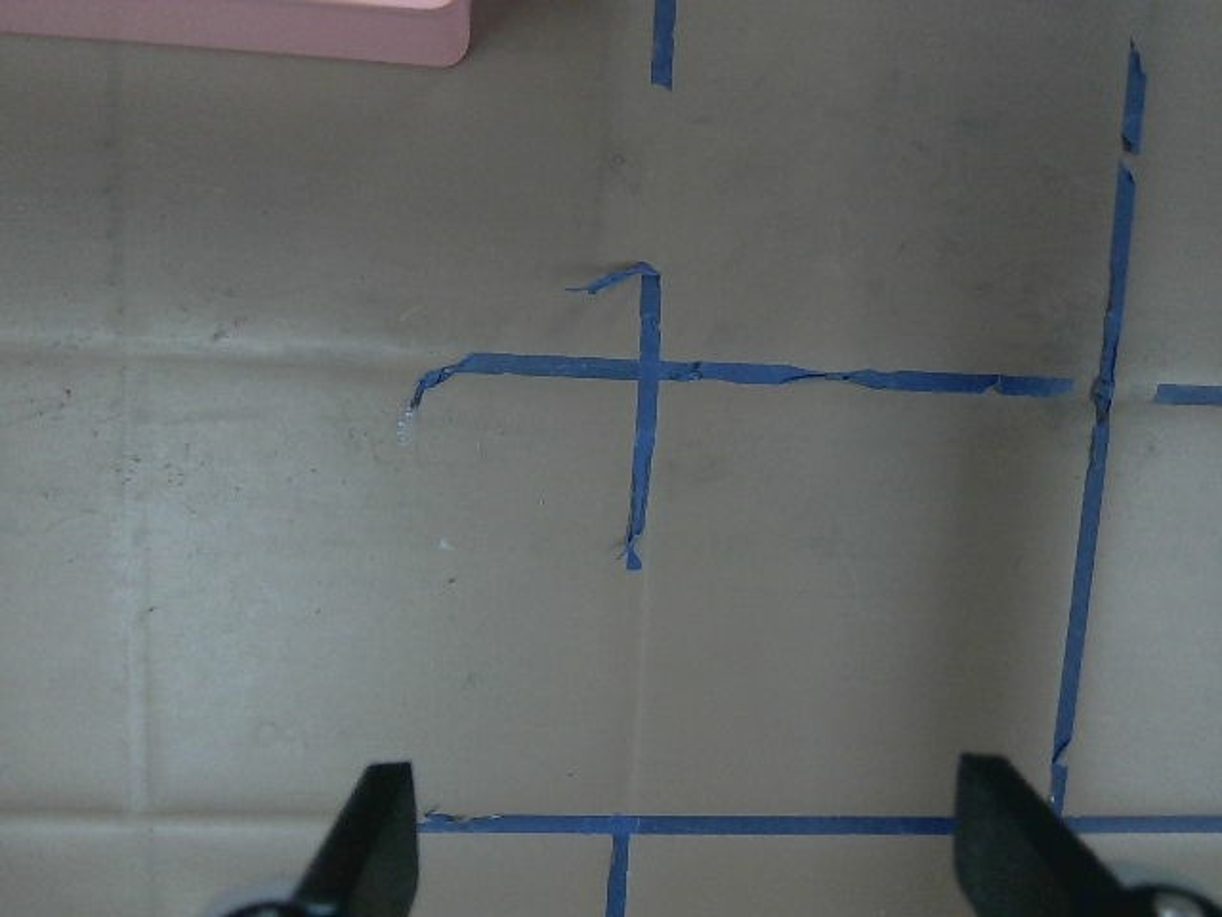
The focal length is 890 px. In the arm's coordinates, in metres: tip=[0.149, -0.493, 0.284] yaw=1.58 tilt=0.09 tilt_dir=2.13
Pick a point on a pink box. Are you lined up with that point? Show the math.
Pink box: pixel (426, 33)
Going straight down, the gripper lands at: (597, 535)
Offset right in the image ≈ -0.067 m
Offset up in the image ≈ 0.216 m
Image right, in the arm's axes = (cos(yaw), sin(yaw)) = (cos(1.58), sin(1.58)) = (-0.009, 1.000)
Image up, in the arm's axes = (-sin(yaw), cos(yaw)) = (-1.000, -0.009)
Move = offset right * image right + offset up * image up = -0.067 * (-0.009, 1.000) + 0.216 * (-1.000, -0.009) = (-0.215, -0.069) m
Goal = tip + move = (0.149, -0.493) + (-0.215, -0.069) = (-0.066, -0.562) m
Distance to move = sqrt((-0.215)^2 + (-0.069)^2) = 0.226 m
Lined up (within 0.02 m)? 0.226 >= 0.02, so no
